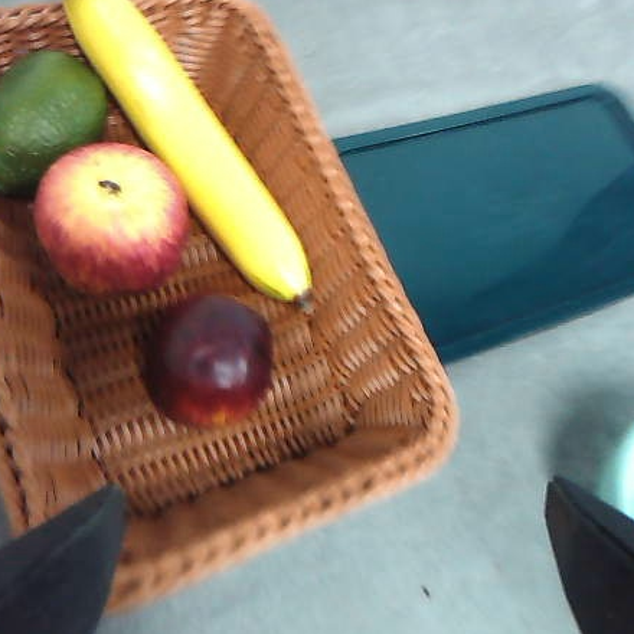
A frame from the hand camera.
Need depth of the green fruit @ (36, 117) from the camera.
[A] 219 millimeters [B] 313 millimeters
B
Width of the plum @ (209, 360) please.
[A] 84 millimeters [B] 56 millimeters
B
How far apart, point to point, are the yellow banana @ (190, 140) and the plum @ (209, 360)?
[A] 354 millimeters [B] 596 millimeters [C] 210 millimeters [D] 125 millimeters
D
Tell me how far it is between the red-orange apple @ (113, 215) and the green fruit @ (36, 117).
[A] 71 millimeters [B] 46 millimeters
A
